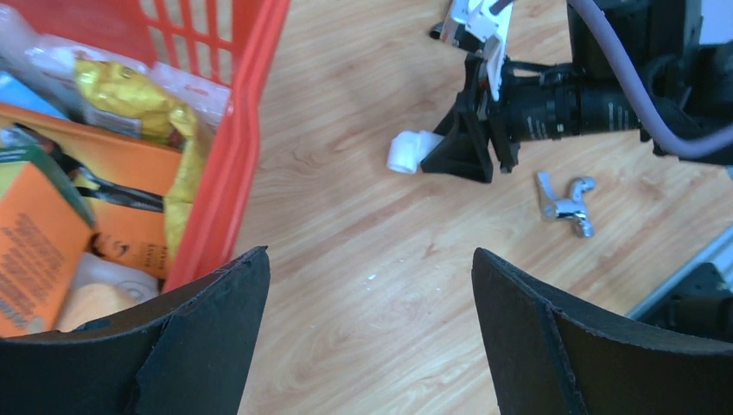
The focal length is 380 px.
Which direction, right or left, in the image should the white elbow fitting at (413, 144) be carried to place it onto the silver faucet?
right
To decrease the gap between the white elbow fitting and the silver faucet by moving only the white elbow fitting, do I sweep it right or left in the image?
right
